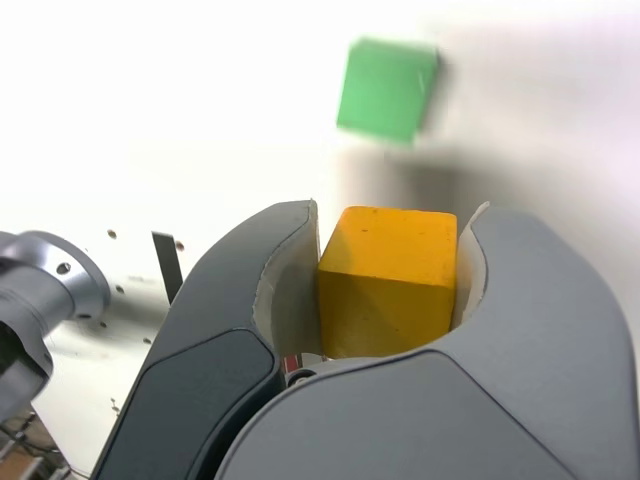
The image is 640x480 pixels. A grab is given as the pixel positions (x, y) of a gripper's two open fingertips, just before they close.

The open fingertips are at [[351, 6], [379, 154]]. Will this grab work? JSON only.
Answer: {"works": true}

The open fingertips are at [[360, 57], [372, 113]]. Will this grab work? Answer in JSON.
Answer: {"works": false, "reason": "too_narrow"}

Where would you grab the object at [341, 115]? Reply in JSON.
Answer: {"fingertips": [[330, 72], [446, 98]]}

